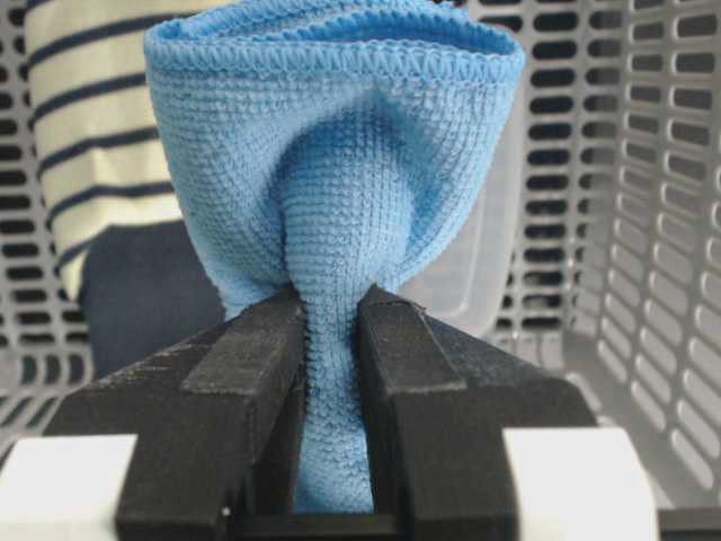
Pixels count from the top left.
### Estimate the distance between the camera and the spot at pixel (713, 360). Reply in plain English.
About 324 mm from the camera.

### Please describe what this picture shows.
A gripper with two black fingers holds a light blue cloth above a grey perforated plastic basket containing striped fabric, dark fabric and a translucent plastic item.

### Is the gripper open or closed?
Closed on a cloth.

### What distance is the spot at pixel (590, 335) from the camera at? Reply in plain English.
Close to 439 mm.

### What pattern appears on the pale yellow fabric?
Dark stripes.

